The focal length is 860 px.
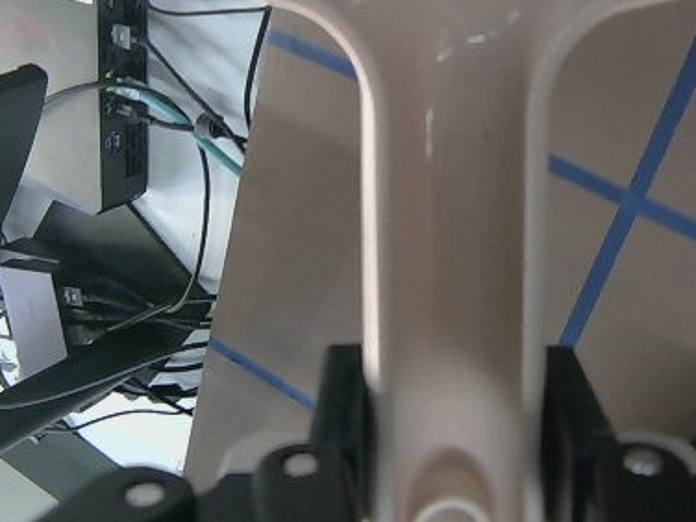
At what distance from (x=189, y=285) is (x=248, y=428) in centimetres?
26.5

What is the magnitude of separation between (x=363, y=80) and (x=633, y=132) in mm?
316

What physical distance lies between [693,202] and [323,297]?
0.767 feet

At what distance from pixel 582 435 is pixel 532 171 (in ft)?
0.135

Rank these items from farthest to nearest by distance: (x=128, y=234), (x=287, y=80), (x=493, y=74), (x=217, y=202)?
(x=128, y=234), (x=217, y=202), (x=287, y=80), (x=493, y=74)

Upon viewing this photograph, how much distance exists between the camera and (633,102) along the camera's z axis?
41.4 centimetres

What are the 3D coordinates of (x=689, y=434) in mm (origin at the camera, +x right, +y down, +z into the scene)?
(179, 91, 449)

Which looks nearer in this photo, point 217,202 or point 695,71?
point 695,71

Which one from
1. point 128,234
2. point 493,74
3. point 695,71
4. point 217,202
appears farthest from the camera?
point 128,234

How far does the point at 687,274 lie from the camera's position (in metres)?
0.425

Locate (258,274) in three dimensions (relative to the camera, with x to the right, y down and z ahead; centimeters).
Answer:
(-5.9, 0.9, 57.0)

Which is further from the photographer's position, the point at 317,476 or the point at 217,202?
the point at 217,202

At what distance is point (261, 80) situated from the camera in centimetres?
52.4

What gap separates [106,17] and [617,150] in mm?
420

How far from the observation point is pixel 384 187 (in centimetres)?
13.6

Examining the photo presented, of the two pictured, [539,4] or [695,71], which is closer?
[539,4]

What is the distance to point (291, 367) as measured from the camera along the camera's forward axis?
57.6cm

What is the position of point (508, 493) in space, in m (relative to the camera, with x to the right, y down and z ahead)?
(0.025, 0.037, 0.137)

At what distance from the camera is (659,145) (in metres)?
0.413

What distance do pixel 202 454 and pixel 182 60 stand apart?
0.329 metres

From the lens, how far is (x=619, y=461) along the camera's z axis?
107 millimetres

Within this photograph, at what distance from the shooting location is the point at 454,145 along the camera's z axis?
5.25 inches

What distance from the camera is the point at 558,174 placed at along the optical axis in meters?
0.446
